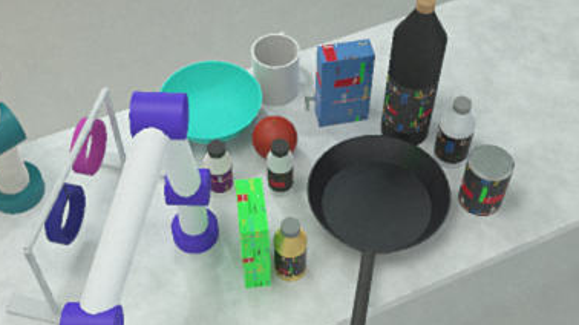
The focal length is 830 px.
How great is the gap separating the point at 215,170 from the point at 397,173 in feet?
1.063

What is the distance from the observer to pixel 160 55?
2724 millimetres

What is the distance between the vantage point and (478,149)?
4.447 feet

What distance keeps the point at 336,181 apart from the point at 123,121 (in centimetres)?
41.3

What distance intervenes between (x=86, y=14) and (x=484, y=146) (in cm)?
186.2

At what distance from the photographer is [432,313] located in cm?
215.8

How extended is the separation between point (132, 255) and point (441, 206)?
1.939ft

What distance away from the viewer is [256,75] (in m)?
1.518

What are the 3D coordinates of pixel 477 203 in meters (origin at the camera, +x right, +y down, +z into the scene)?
(0.311, 0.067, 1.377)

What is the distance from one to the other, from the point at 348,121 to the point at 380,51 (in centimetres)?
19.9

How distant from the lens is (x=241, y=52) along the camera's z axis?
273.3 centimetres

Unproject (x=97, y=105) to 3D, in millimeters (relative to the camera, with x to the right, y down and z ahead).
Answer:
(-299, -90, 1292)

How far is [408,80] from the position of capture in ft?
4.468

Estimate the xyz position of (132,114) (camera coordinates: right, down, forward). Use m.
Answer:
(-0.187, -0.058, 0.991)

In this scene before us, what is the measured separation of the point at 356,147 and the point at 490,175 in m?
0.250

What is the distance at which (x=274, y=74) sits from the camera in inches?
58.63

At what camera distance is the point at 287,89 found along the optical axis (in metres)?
1.529

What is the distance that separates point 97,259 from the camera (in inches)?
38.85
